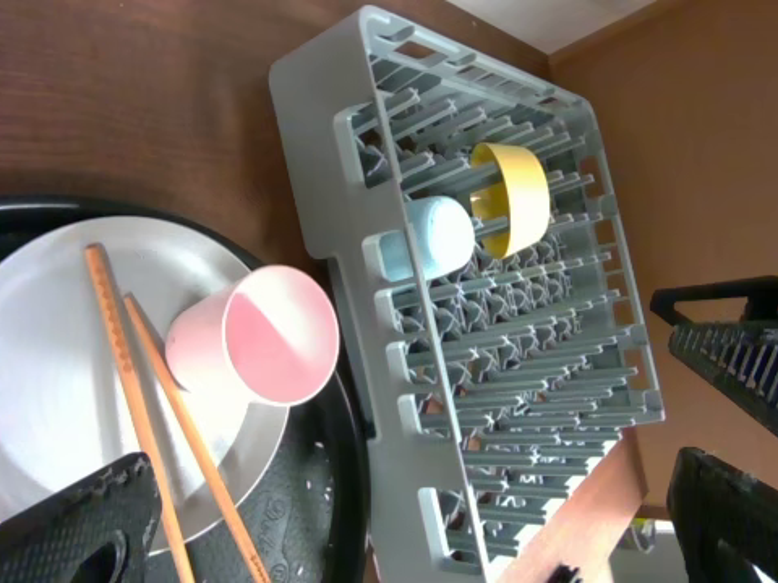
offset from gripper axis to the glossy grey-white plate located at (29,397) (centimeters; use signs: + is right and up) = [-20, -9]
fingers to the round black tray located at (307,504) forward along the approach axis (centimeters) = 20
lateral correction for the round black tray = left
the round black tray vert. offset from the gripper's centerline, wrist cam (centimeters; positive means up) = -23
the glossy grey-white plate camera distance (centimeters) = 26
